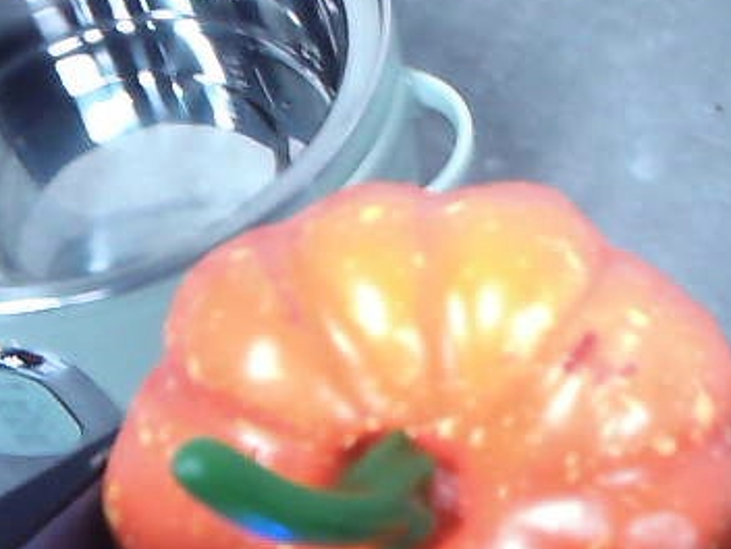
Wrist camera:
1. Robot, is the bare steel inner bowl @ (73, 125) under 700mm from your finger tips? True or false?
true
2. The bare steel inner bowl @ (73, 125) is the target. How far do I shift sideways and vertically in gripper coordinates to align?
180mm left; 31mm down
